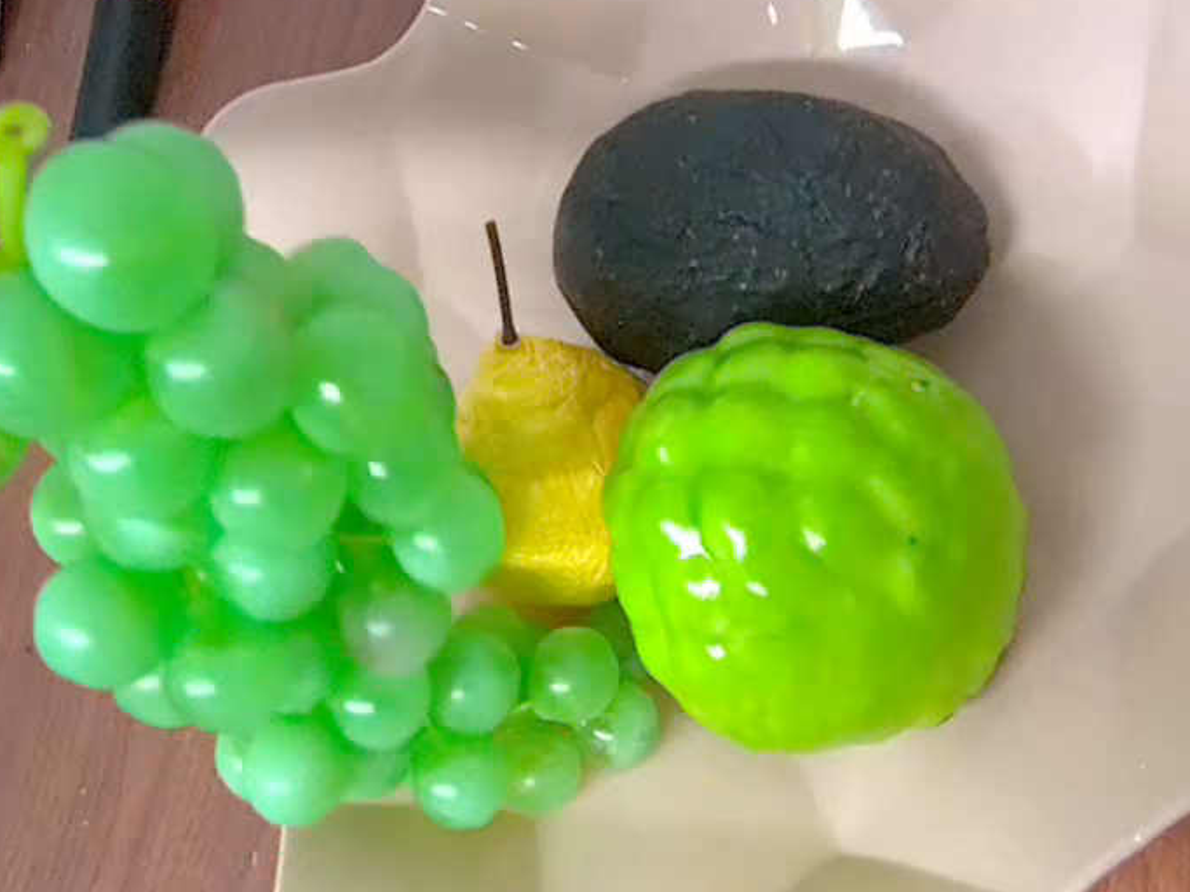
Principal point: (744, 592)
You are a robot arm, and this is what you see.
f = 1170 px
(1) Report x, y, z in inches for the bumpy bright-green ball, relative to the camera, with axes x right, y down, z forward.
Solution: (0.8, -0.3, 7.4)
(2) Identify the blackish avocado and give its position relative to the camera as x, y, z in inches, using the axes x right, y down, z forward.
Solution: (0.6, -2.5, 8.8)
